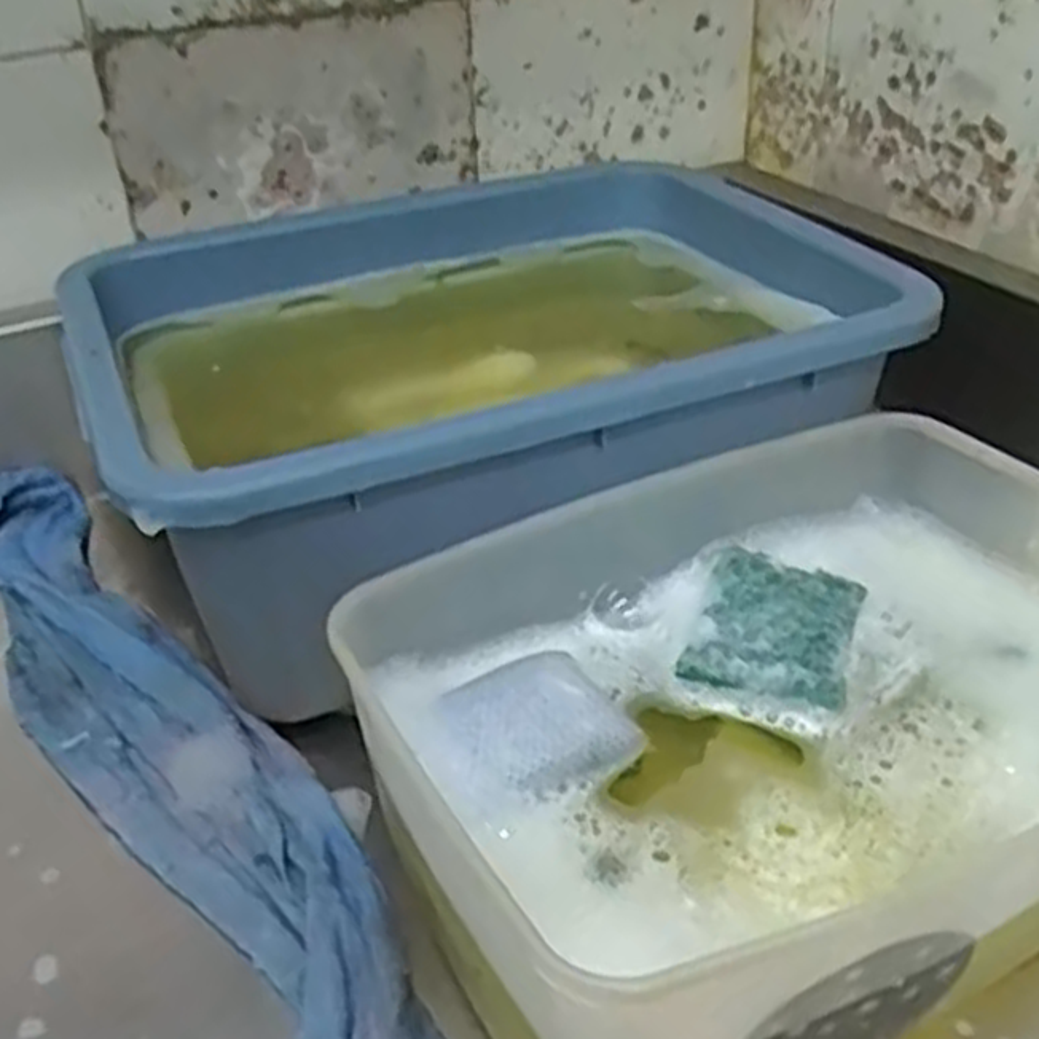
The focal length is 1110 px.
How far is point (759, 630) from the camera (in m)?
0.554
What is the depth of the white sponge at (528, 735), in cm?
51.7
